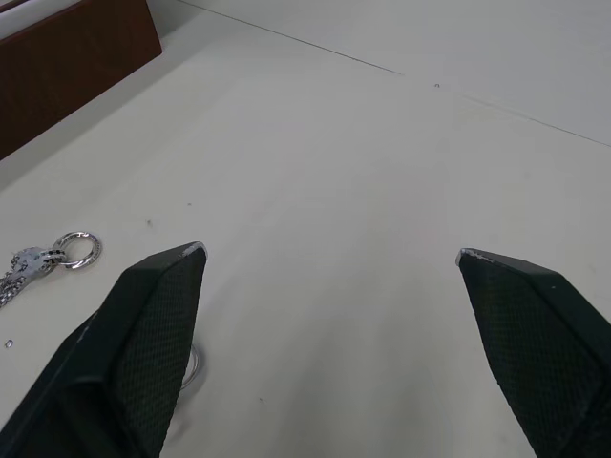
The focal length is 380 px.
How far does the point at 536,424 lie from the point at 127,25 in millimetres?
280

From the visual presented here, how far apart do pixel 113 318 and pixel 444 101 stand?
9.13 inches

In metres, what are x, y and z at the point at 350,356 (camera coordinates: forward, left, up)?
(0.142, -0.017, -0.049)

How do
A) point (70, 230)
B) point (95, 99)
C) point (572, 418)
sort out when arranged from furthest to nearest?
1. point (95, 99)
2. point (70, 230)
3. point (572, 418)

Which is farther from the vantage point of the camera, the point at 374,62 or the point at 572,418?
the point at 374,62

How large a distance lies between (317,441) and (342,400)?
0.63 inches

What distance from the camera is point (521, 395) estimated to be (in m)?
0.074

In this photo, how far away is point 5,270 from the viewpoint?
16.9cm

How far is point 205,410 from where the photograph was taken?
0.135 m

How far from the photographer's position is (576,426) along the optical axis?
61 millimetres

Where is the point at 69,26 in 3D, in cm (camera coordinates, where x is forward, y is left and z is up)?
(20.4, 13.1, 11.2)

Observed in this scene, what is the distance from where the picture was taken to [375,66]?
0.848 ft

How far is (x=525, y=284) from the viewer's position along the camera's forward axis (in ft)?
0.241

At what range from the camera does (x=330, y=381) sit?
14.0cm

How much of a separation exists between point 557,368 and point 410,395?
0.065 m

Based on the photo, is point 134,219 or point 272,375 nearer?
point 272,375

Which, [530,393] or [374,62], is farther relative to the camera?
[374,62]

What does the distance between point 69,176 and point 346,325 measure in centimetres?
16.8

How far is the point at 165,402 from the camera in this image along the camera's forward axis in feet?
0.238

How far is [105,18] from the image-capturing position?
0.220 m

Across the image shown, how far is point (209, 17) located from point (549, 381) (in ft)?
1.062

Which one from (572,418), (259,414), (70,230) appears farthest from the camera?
(70,230)

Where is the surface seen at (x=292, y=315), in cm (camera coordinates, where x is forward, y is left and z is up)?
(15.6, 0.5, -3.6)
